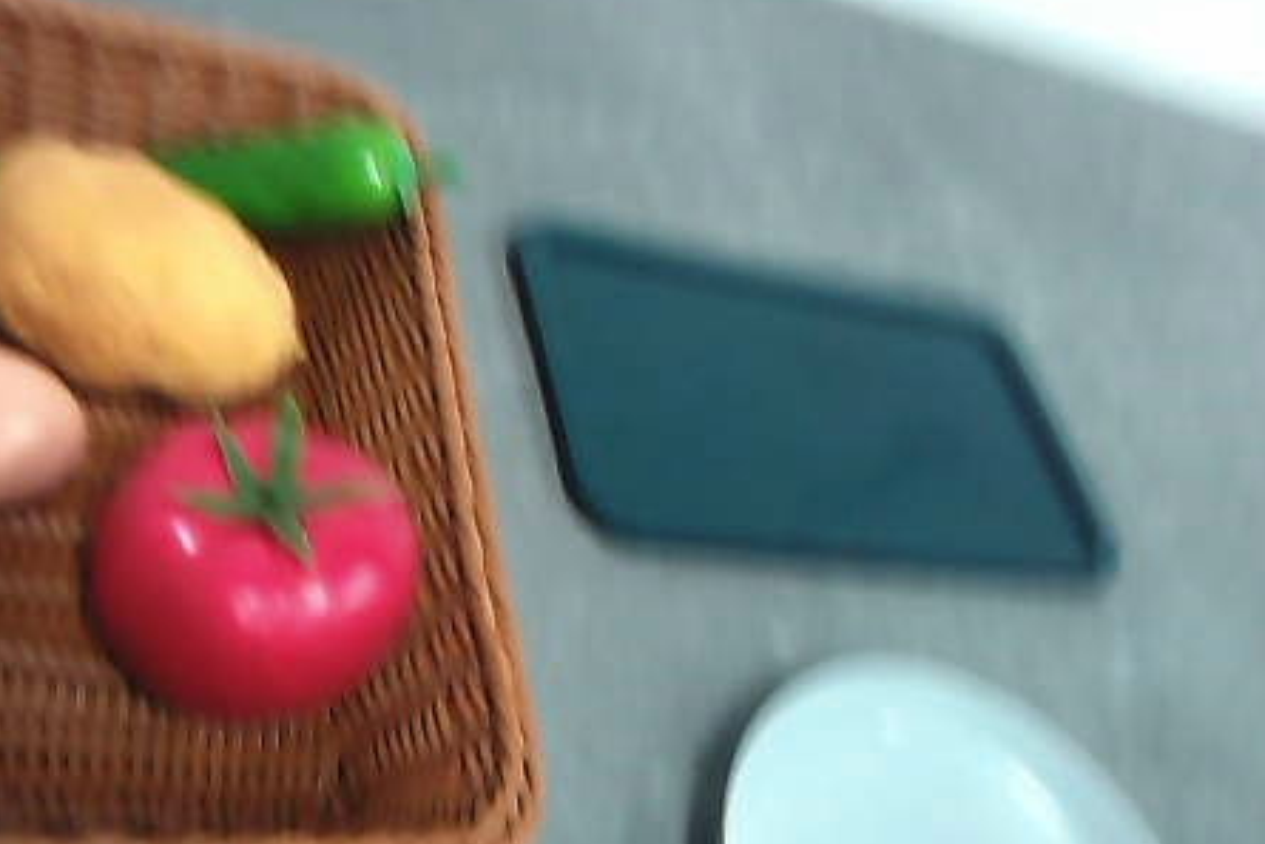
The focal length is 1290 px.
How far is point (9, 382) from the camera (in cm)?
33.6
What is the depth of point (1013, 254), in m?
0.683
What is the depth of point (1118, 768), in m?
0.502
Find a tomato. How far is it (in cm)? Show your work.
Pixel: (257, 547)
Edges: (139, 682), (366, 454)
Size in pixels = √((366 - 139)² + (682 - 454)²) = 322 px
Real size ≈ 8.1 cm
Depth = focal length · real size / size in pixels = 1290 · 8.1 / 322 = 32.5 cm
